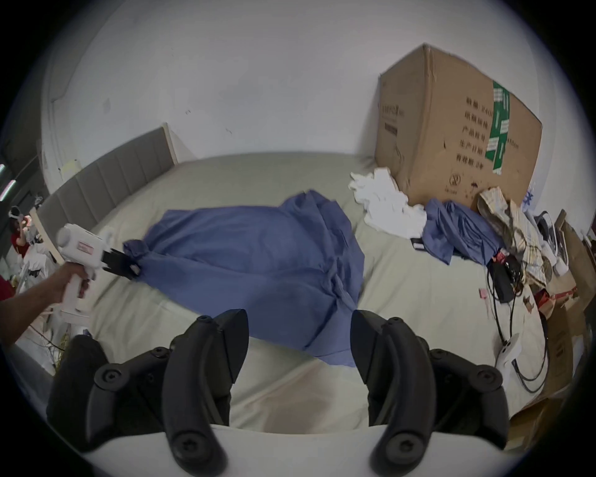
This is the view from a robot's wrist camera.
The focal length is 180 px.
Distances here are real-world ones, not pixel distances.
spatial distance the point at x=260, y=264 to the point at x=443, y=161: 519 mm.
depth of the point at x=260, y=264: 325 mm.
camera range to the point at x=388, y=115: 572 mm.
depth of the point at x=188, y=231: 400 mm.
